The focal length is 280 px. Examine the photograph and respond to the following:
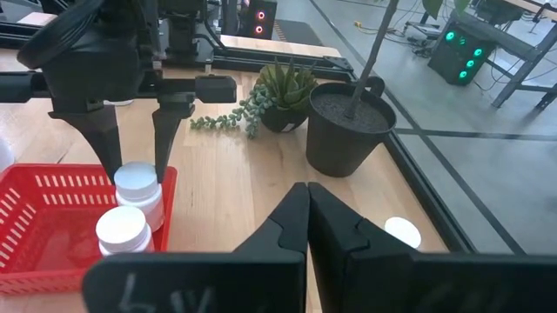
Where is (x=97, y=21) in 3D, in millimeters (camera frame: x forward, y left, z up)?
(197, 127, 95)

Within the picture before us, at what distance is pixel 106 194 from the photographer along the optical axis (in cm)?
30.1

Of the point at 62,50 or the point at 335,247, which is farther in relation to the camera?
the point at 62,50

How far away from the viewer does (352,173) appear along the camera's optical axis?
0.422m

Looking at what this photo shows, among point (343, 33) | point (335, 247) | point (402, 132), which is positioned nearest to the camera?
point (335, 247)

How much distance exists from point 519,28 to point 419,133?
1.889 metres

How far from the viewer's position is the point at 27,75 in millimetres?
218

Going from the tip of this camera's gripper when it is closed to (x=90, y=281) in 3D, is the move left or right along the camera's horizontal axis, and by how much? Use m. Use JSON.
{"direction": "left", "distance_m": 0.033}

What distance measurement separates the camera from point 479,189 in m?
1.862

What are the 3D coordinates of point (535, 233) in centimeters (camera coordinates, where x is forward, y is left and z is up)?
(164.3, -151.5, -45.3)

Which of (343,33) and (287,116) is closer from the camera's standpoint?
(287,116)

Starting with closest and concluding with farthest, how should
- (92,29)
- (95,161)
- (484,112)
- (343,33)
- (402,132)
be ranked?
(92,29) → (95,161) → (402,132) → (484,112) → (343,33)

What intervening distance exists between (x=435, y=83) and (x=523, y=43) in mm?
783

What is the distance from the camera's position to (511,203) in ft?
5.917

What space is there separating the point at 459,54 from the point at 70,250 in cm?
373.6

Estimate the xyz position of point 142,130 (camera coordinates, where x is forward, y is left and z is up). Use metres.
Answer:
(0.418, 0.201, 0.038)

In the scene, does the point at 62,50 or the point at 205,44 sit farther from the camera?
the point at 205,44

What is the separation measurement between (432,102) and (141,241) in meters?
3.013

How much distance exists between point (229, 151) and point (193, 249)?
0.524 ft

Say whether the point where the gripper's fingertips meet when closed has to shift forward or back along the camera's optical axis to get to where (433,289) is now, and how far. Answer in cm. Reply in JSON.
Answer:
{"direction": "back", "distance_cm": 7.4}

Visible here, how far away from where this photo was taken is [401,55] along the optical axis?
11.671 ft

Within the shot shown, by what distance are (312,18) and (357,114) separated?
3936 mm

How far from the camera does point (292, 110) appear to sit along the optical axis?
418 millimetres

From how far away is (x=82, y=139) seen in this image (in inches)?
15.12

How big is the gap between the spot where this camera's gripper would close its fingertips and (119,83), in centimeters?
16.3

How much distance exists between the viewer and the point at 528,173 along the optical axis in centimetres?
209.0

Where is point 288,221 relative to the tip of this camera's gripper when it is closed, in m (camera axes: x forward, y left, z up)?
(-0.035, 0.008, 0.001)
